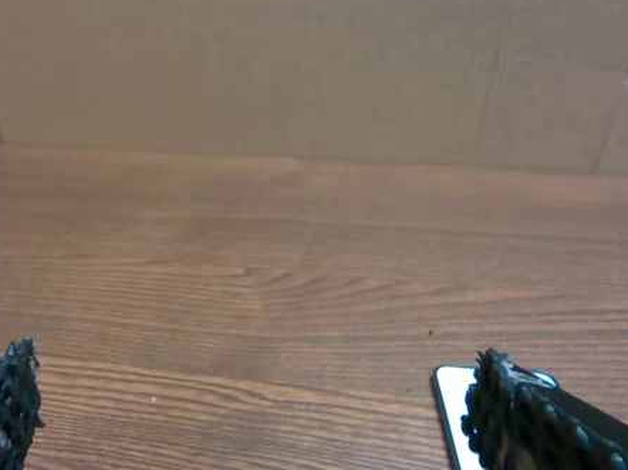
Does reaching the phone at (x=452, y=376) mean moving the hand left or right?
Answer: Right
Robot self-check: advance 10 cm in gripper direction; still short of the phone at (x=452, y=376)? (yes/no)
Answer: Yes
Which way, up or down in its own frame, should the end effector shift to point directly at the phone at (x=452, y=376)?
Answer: Down
